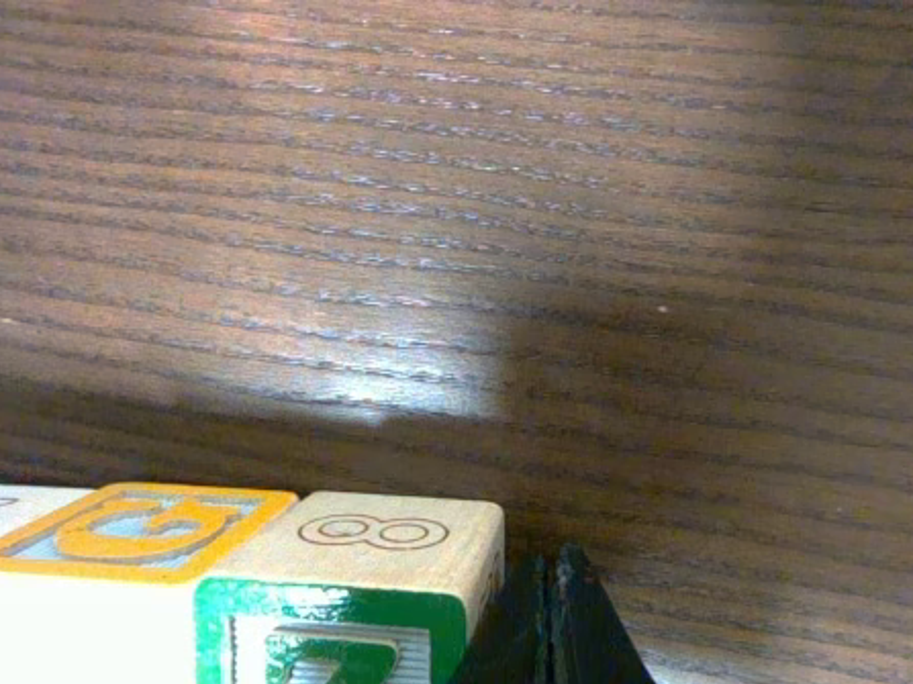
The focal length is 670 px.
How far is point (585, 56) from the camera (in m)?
0.090
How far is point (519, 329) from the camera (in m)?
0.095
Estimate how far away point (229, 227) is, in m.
0.097
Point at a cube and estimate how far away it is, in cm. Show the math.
Position in the image: (342, 603)
Edges: (197, 613), (478, 613)
Apparent size = 478 - 197 = 281 px
True size ≈ 3.0 cm
Depth = focal length × true size / apparent size = 670 × 3.0 / 281 = 7.2 cm
